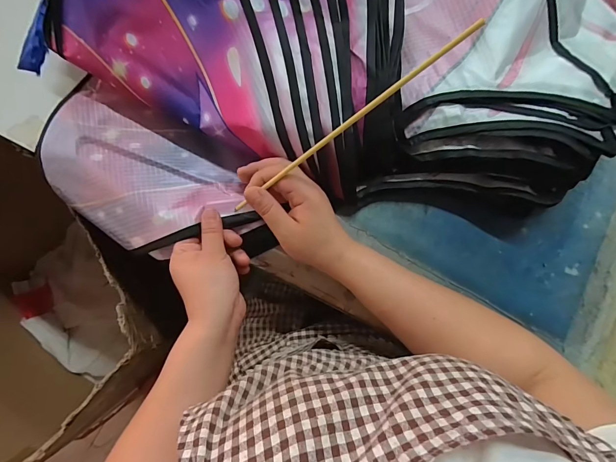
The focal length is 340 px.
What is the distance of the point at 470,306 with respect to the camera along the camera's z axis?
1.089ft

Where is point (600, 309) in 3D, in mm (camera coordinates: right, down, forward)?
(356, 95, 418)

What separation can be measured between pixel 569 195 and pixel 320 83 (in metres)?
0.349

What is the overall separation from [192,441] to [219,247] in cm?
19.6

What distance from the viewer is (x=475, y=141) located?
0.369 meters

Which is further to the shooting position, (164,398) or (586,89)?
(586,89)

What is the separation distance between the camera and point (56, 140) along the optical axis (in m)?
0.403

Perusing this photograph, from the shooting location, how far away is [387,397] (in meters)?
0.227

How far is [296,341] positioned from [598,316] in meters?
0.372

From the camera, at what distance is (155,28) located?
363mm

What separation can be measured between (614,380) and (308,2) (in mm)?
557

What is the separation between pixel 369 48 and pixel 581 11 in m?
0.251

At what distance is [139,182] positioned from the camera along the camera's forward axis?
39.0 cm

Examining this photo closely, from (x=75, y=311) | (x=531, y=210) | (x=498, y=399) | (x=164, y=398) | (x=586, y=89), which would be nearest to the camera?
(x=498, y=399)

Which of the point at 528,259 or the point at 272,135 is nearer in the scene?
the point at 272,135

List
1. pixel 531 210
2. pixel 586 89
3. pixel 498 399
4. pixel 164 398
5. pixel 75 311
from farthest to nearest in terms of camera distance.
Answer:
pixel 75 311 > pixel 531 210 > pixel 586 89 > pixel 164 398 > pixel 498 399

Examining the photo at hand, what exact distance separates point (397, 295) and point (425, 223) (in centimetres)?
12.4

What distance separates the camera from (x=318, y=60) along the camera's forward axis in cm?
35.6

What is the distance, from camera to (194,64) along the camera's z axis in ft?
1.221

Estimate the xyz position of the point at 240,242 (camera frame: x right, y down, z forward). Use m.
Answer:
(-0.075, 0.012, 0.376)

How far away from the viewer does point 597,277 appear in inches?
16.57

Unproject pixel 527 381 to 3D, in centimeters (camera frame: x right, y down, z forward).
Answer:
(18.7, 12.8, 29.1)
